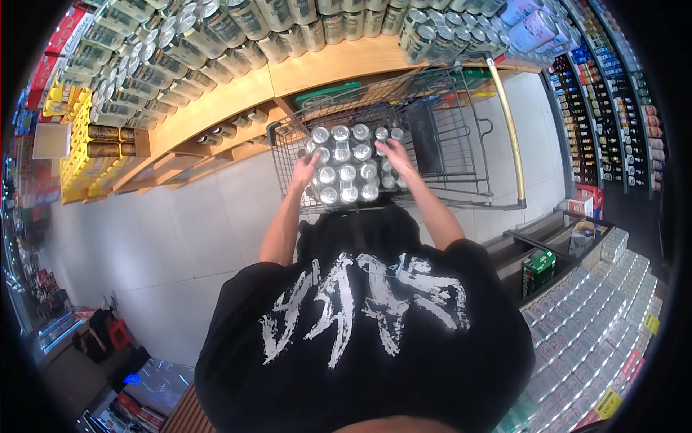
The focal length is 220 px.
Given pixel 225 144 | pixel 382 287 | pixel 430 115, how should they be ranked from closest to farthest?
pixel 382 287
pixel 430 115
pixel 225 144

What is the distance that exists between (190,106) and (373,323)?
86.9 cm

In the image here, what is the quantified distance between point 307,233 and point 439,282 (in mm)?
393

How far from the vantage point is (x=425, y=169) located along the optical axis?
79.5 cm

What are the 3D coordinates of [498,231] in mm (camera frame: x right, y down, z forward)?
(1200, 125, 1341)

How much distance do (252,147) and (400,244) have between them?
1.143 m

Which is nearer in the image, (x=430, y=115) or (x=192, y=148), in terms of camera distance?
(x=430, y=115)

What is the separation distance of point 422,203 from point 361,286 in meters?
0.274

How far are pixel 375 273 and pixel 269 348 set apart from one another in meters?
0.207

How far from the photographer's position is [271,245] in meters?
0.440

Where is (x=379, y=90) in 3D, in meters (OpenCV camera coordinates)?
(0.139, -0.429, 0.666)

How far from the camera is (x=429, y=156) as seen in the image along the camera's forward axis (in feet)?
2.492

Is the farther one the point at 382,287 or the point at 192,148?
the point at 192,148

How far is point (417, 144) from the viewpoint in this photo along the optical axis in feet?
2.665

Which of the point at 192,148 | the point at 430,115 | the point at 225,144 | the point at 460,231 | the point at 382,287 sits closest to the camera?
the point at 382,287

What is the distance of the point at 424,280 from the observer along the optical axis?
1.081 feet

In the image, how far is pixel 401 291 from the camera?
0.319 meters

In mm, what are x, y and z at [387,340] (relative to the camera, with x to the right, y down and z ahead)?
(55, 143, 220)

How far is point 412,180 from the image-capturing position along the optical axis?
0.529 m

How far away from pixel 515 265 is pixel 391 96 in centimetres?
117.2

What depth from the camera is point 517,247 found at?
1.270 meters

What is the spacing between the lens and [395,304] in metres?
0.288
